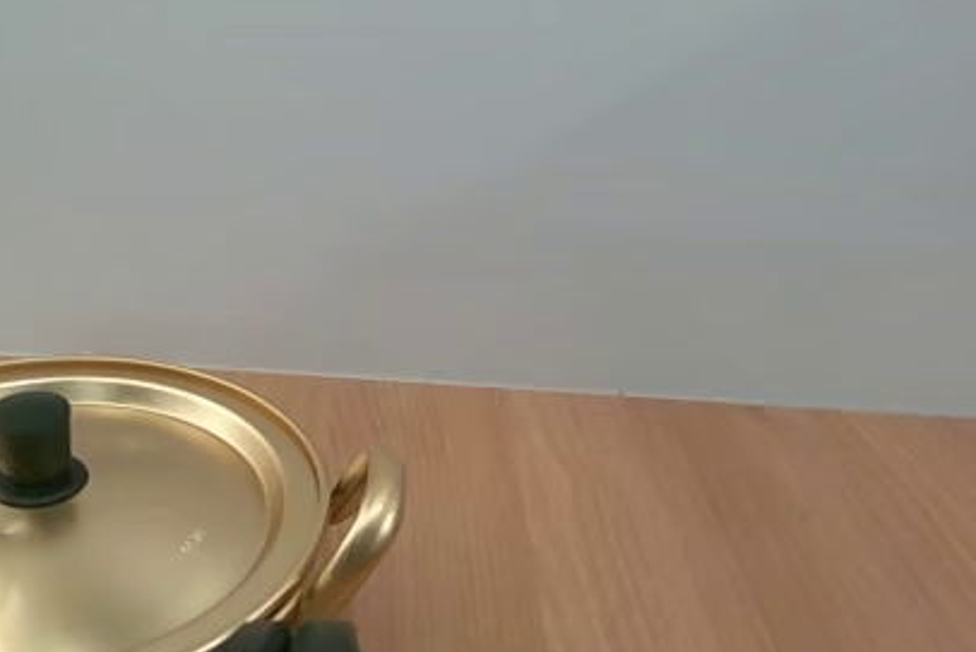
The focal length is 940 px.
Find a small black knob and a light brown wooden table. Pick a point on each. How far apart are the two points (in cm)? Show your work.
Small black knob: at (37, 451), depth ~ 23.6 cm
Light brown wooden table: at (768, 645), depth ~ 34.2 cm
Gap in the image plane ~ 23.9 cm
Depth gap = 34.2 - 23.6 = 10.6 cm
Total distance = sqrt(gap in the image plane**2 + depth gap**2) = sqrt(23.9**2 + 10.6**2) = 26.1 cm
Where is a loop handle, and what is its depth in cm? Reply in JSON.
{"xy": [361, 528], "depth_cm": 21.9}
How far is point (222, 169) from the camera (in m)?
0.449
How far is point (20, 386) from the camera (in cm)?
31.0
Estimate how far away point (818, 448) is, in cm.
47.1
